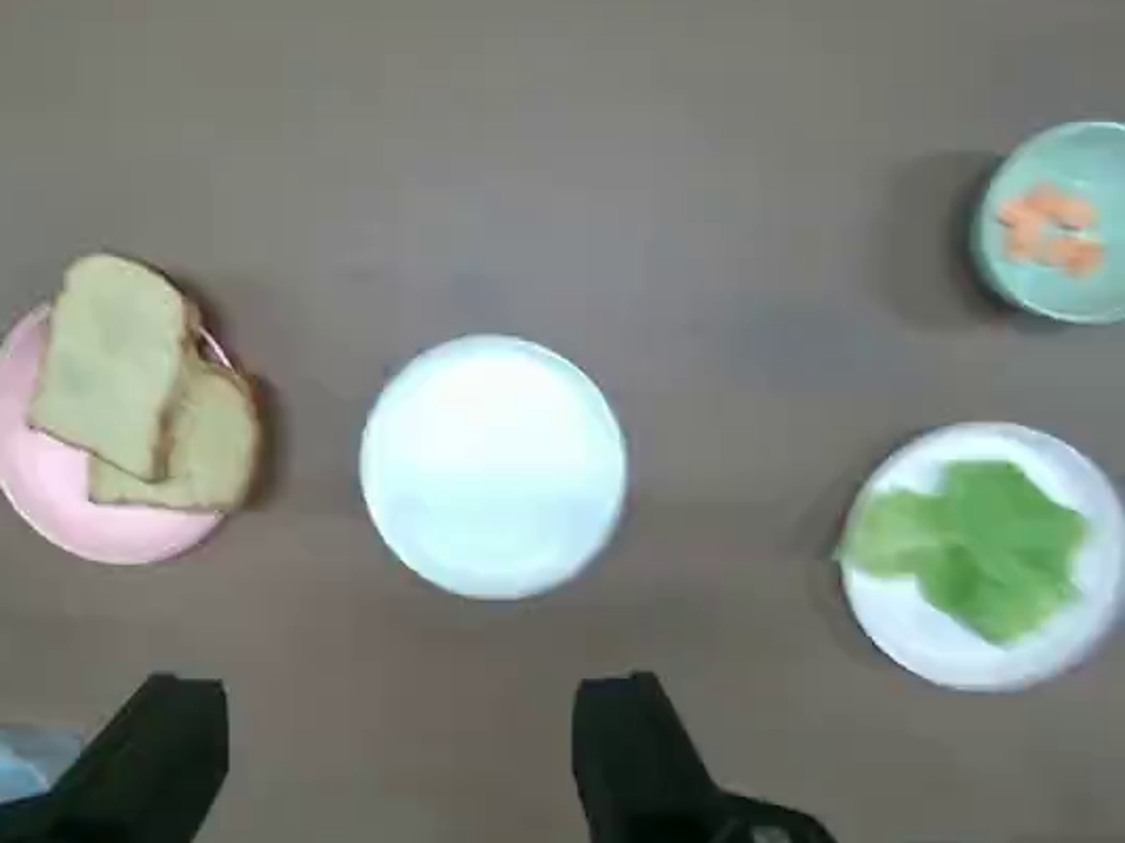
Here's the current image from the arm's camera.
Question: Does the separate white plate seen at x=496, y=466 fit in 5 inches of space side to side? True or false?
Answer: false

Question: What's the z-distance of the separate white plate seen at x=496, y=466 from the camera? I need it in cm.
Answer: 57.2

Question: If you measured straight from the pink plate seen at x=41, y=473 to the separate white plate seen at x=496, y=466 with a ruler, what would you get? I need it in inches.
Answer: 13.5

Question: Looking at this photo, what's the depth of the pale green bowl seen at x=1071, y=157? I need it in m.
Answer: 0.528

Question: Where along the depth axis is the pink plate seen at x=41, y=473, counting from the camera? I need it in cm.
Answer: 61.0

